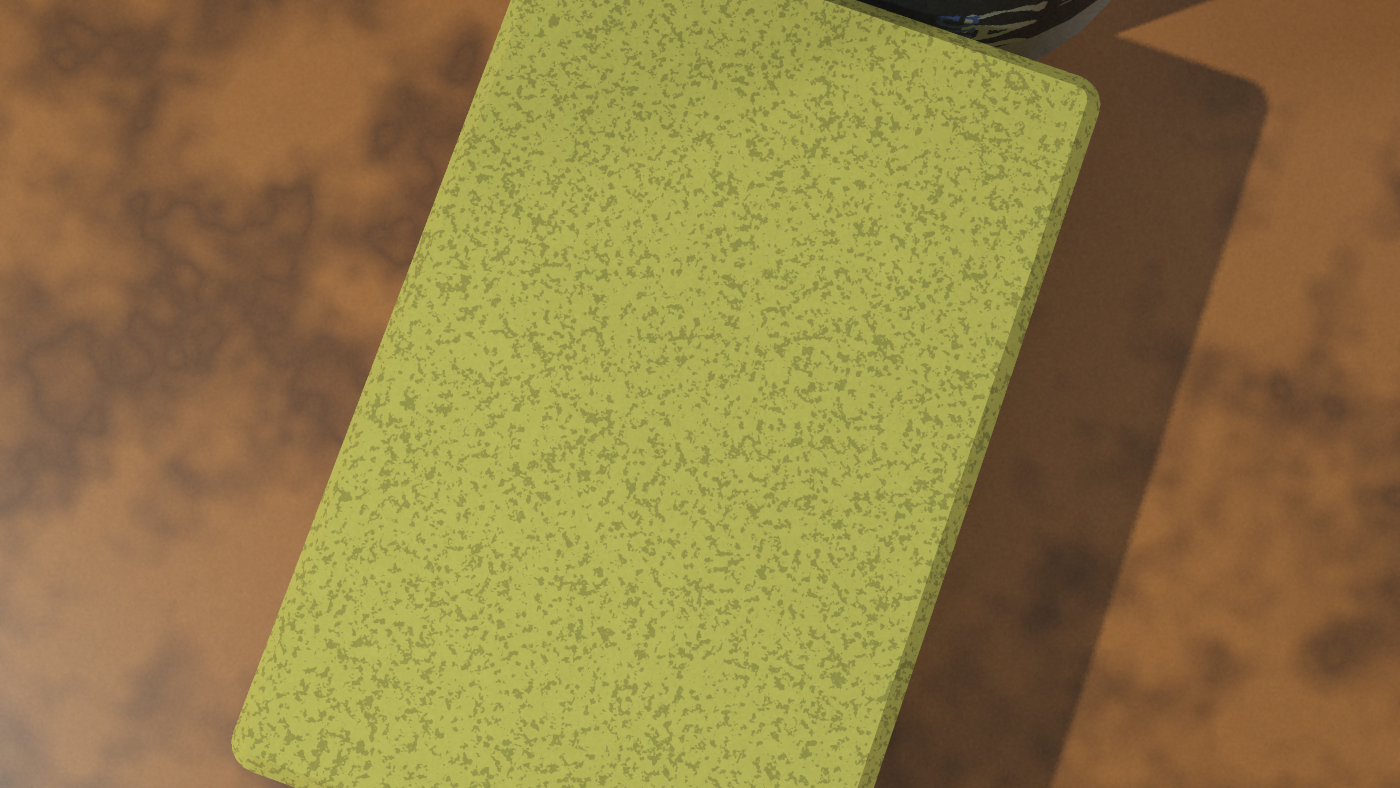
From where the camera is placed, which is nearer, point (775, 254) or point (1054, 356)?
point (775, 254)

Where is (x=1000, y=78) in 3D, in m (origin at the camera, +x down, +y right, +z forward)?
(-0.038, 0.036, 0.233)

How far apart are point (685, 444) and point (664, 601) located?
19 millimetres

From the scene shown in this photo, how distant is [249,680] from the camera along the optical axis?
262 mm

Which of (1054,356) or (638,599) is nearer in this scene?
(638,599)

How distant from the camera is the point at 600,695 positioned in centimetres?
22.3

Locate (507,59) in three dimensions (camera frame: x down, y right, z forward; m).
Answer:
(-0.041, -0.023, 0.233)

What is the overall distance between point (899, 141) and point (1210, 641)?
0.279 ft

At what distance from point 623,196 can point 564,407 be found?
27mm

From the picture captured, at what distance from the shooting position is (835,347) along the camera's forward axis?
0.749ft

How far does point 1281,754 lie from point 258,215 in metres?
0.160

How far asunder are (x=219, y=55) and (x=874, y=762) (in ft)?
0.449

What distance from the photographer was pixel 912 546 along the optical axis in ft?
0.739

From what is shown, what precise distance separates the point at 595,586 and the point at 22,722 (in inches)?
3.57

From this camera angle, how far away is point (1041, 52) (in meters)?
0.271

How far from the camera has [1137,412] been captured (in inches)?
10.51

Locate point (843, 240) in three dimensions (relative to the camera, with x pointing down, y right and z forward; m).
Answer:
(-0.018, 0.017, 0.230)

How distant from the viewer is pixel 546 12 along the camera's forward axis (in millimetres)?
234

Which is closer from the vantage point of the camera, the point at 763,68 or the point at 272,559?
the point at 763,68

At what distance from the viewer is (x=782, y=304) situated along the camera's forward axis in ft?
0.752

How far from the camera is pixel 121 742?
26.1cm
